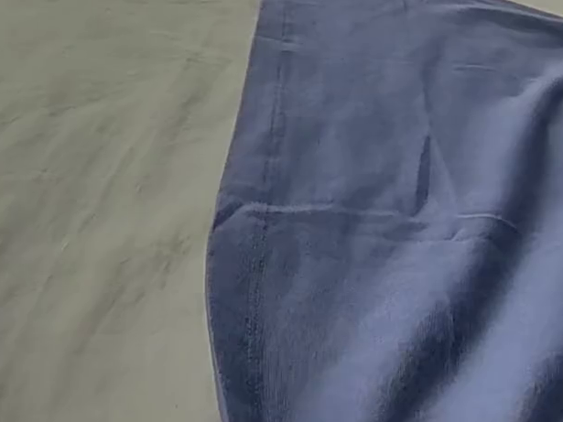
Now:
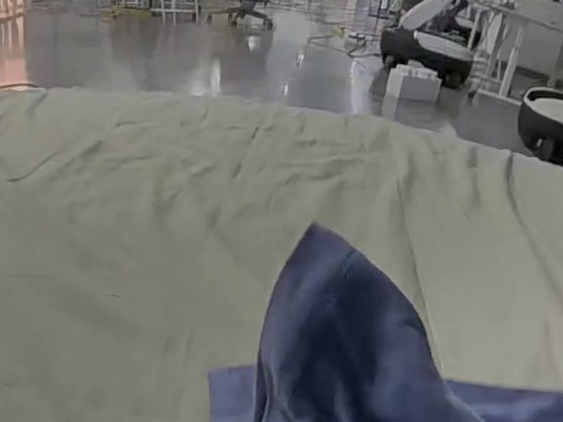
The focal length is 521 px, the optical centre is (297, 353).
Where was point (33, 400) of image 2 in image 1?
[77, 5]
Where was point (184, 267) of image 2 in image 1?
out of view
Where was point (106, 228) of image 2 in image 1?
out of view
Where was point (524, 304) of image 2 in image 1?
out of view
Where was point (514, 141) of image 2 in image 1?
out of view
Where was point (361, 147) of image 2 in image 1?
out of view
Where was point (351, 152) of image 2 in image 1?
out of view
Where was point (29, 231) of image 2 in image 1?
out of view
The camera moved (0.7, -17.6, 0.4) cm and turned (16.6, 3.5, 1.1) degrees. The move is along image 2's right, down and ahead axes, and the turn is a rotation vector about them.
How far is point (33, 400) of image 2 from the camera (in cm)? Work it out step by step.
Match in image 1: (77, 5)
Lens distortion: too large to triangulate
Depth by eye ≈ 32.5 cm
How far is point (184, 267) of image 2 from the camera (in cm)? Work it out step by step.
Match in image 1: out of view, so can't triangulate
Depth by eye ≈ 45.8 cm
